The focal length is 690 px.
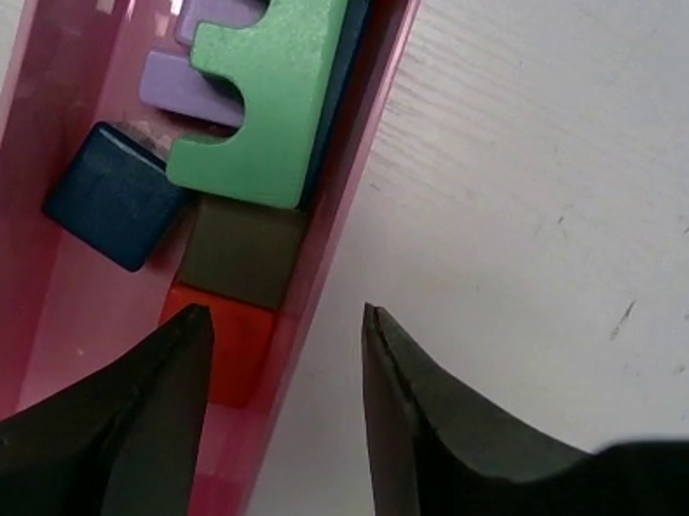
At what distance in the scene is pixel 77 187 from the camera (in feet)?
0.566

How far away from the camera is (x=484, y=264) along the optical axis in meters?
0.225

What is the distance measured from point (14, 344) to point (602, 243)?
185mm

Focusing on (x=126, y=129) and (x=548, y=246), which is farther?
(x=548, y=246)

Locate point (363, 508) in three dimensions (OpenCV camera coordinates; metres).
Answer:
(0.006, 0.086, 0.236)

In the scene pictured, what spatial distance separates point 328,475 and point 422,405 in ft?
0.495

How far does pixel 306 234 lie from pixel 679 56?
136mm

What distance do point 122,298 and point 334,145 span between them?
9.0 centimetres

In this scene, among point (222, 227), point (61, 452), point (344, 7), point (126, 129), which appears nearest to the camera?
point (61, 452)

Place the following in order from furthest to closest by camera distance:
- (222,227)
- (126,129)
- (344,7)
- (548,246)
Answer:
1. (548,246)
2. (126,129)
3. (222,227)
4. (344,7)

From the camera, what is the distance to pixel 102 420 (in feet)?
0.275

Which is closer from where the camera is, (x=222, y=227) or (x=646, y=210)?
(x=222, y=227)

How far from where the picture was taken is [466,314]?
22.7 centimetres

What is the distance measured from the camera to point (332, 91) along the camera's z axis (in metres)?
0.161

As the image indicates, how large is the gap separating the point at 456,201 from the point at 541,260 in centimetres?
3.5

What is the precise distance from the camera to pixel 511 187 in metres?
0.221

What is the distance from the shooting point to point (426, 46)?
0.685 feet

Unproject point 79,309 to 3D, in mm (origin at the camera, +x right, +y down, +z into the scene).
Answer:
(-83, 16, 211)

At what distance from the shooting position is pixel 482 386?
23.3 centimetres

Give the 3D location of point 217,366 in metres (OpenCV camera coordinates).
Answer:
(-0.035, 0.030, 0.186)

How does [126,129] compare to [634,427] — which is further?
[634,427]

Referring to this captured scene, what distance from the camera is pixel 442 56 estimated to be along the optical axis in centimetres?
21.0

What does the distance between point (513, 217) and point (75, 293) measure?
5.55 inches
